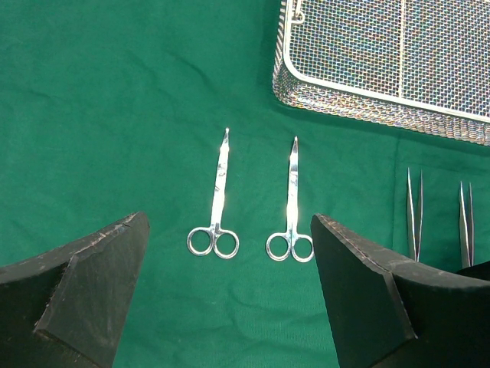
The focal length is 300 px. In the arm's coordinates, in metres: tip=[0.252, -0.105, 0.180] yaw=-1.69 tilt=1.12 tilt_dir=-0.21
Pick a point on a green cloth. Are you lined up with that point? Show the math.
Green cloth: pixel (123, 92)
Going straight down, the gripper lands at: (206, 238)
Offset right in the image ≈ -0.094 m
Offset up in the image ≈ 0.155 m
Image right, in the arm's axes = (cos(yaw), sin(yaw)) = (cos(-1.69), sin(-1.69)) = (-0.119, -0.993)
Image up, in the arm's axes = (-sin(yaw), cos(yaw)) = (0.993, -0.119)
Move = offset right × image right + offset up × image up = -0.094 × (-0.119, -0.993) + 0.155 × (0.993, -0.119) = (0.165, 0.075) m
Target = tip + move = (0.252, -0.105) + (0.165, 0.075) = (0.417, -0.030) m
Distance to move = √(0.165² + 0.075²) = 0.181 m
Lined up (within 0.02 m)? 0.181 ≥ 0.02, so no
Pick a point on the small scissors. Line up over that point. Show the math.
Small scissors: pixel (215, 231)
Going straight down, the gripper lands at: (206, 238)
Offset right in the image ≈ 0.008 m
Offset up in the image ≈ 0.006 m
Image right, in the arm's axes = (cos(yaw), sin(yaw)) = (cos(-1.69), sin(-1.69)) = (-0.119, -0.993)
Image up, in the arm's axes = (-sin(yaw), cos(yaw)) = (0.993, -0.119)
Move = offset right × image right + offset up × image up = 0.008 × (-0.119, -0.993) + 0.006 × (0.993, -0.119) = (0.005, -0.009) m
Target = tip + move = (0.252, -0.105) + (0.005, -0.009) = (0.257, -0.114) m
Distance to move = √(0.005² + (-0.009)²) = 0.010 m
Already lined up (within 0.02 m)? 0.010 < 0.02, so yes
